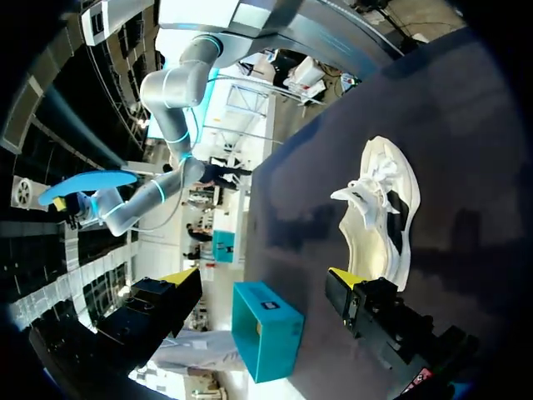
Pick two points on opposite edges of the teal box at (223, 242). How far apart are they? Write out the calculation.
Physical span ≈ 29.5 cm
Edge pixels: (223, 231), (223, 262)
Apparent span = 262 − 231 = 31 px
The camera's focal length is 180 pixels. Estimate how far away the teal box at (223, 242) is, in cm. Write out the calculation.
Depth = focal length × physical span ÷ apparent span = 180 × 29.5 ÷ 31 = 171.3 cm
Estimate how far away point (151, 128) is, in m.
1.531
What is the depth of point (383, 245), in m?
0.194
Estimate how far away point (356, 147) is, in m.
0.369
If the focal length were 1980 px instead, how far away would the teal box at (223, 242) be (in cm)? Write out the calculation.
Depth = focal length × physical span ÷ apparent span = 1980 × 29.5 ÷ 31 = 1884.2 cm
